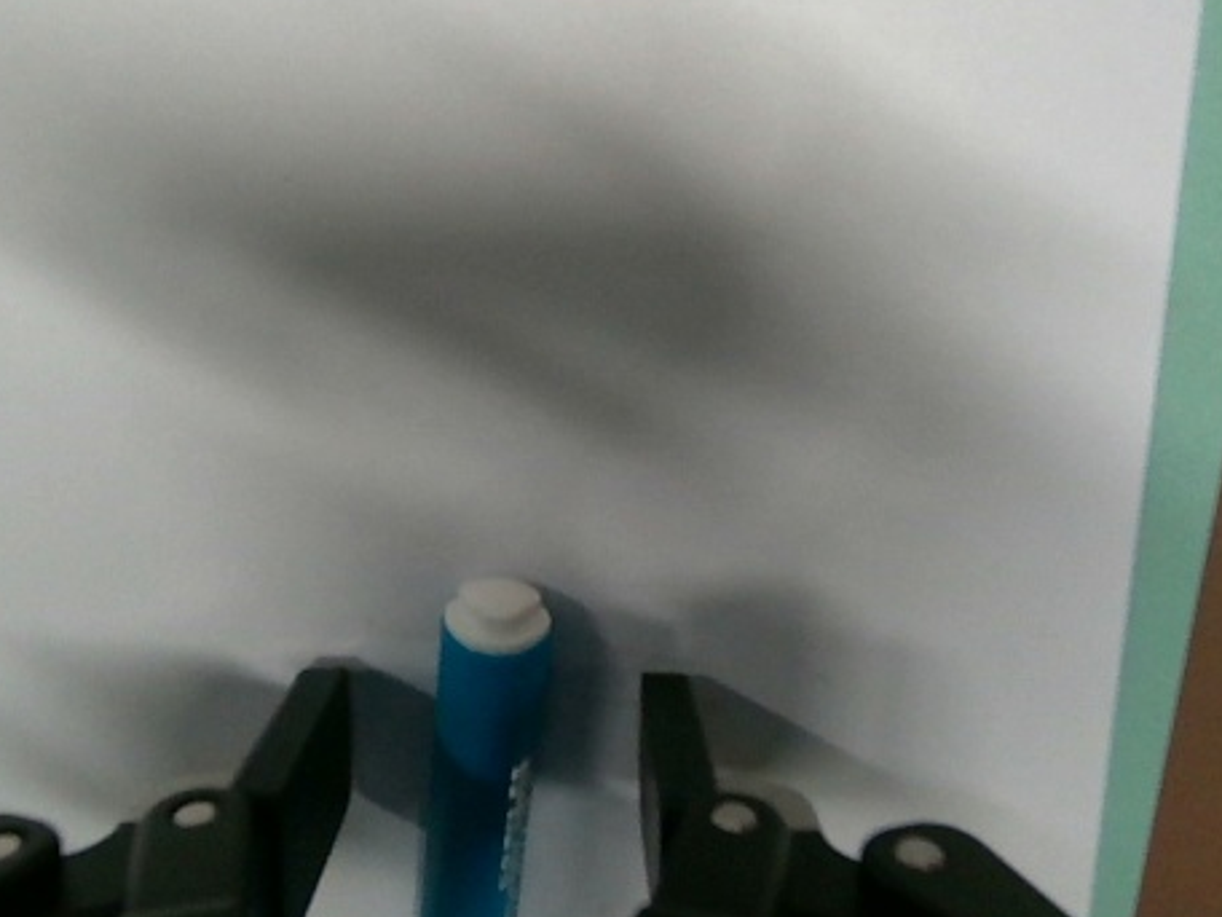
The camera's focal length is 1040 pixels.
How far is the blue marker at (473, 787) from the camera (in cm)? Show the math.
Physical span: about 1.4 cm
Endpoints: (432, 784), (528, 791)
Span in the image = sqrt((528 - 432)^2 + (791 - 784)^2) = 96 px
Depth = focal length * physical span / span in the image = 1040 * 1.4 / 96 = 15.2 cm
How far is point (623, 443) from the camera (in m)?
0.148
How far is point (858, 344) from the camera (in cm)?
14.4
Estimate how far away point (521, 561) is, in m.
0.153
